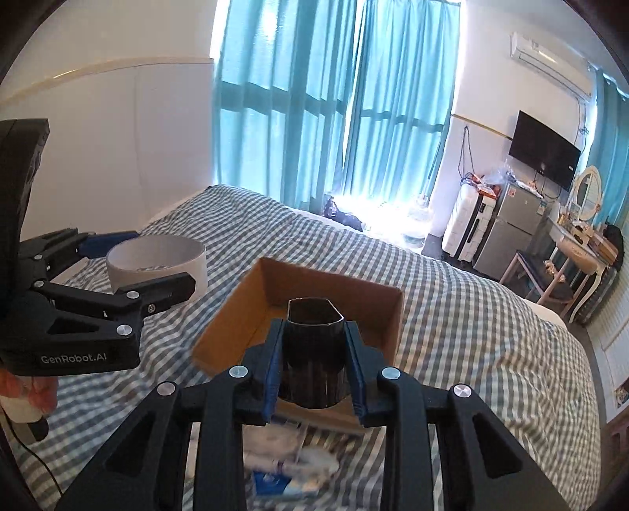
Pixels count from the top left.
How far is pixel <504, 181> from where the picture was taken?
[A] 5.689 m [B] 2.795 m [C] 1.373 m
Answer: [C]
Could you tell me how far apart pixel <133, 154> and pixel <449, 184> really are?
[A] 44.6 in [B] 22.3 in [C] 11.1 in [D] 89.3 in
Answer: [D]
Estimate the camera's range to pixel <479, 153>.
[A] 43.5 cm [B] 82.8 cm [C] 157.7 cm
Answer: [C]
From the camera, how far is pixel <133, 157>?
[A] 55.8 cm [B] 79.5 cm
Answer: [A]
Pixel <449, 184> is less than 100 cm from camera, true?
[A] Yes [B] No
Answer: [B]
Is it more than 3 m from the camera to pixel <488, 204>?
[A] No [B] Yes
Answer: [A]
